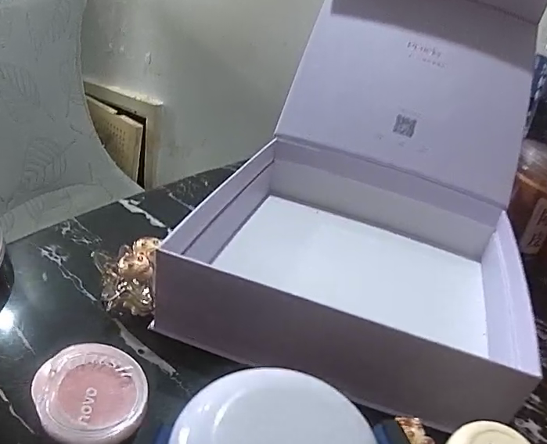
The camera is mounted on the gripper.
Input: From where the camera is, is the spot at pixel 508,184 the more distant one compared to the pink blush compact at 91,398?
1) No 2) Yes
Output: 2
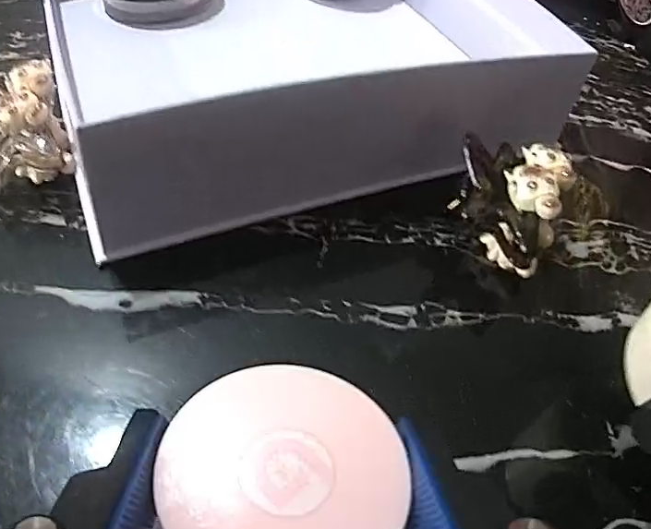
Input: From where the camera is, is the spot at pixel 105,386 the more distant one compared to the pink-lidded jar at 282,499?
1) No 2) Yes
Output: 2
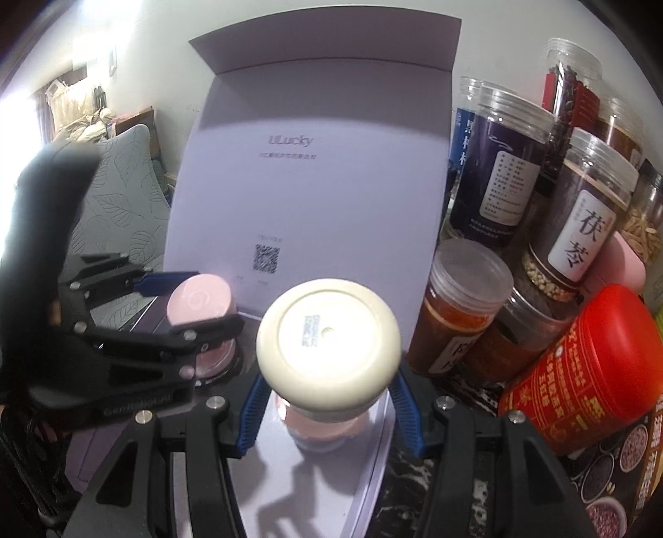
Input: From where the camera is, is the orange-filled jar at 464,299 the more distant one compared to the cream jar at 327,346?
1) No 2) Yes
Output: 2
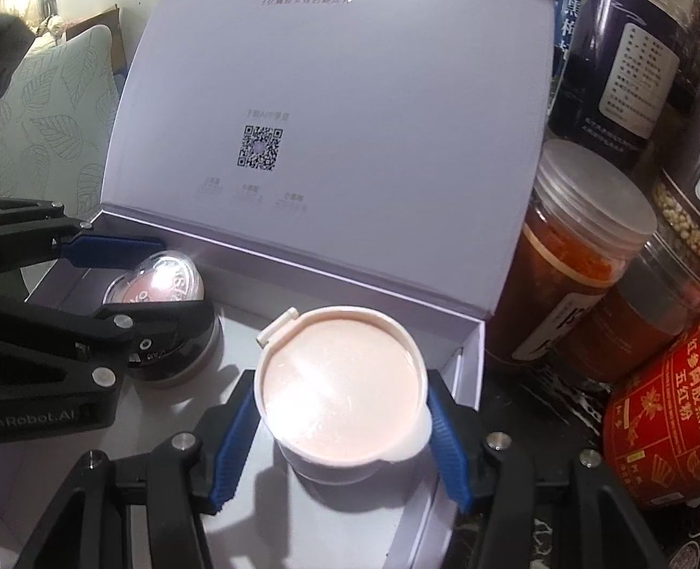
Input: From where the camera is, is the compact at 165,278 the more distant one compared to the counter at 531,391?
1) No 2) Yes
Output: 1
